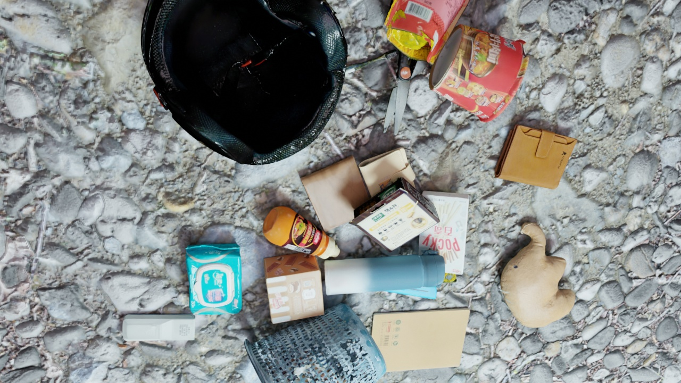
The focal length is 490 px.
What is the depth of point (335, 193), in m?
0.85
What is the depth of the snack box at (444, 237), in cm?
91.0
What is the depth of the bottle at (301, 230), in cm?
86.0
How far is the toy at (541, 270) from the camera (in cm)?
98.2
